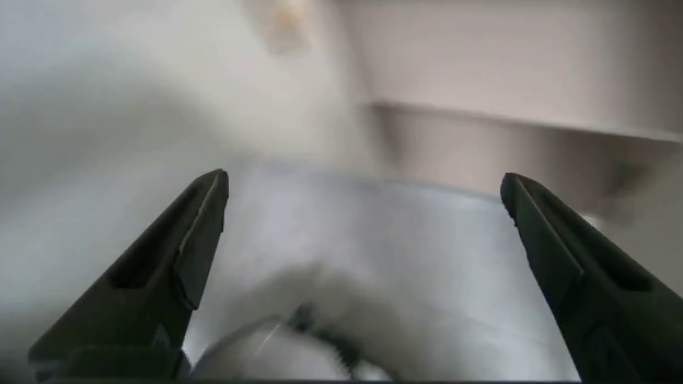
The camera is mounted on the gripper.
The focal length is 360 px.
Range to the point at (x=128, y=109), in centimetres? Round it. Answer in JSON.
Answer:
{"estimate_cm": 62}
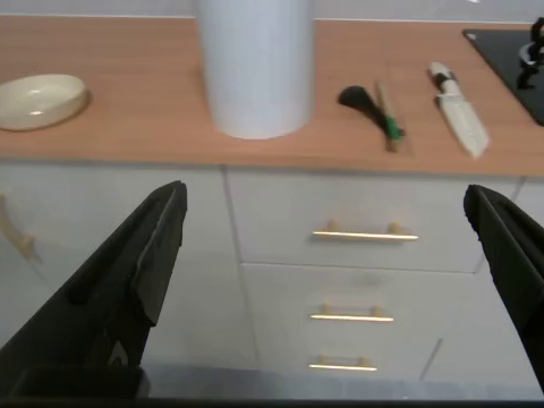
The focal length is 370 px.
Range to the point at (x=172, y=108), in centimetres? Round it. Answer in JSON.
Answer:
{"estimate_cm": 53}
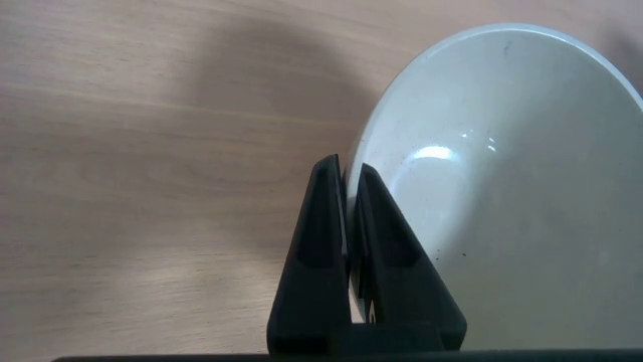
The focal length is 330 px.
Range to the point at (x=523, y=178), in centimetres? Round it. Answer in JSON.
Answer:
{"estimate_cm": 18}
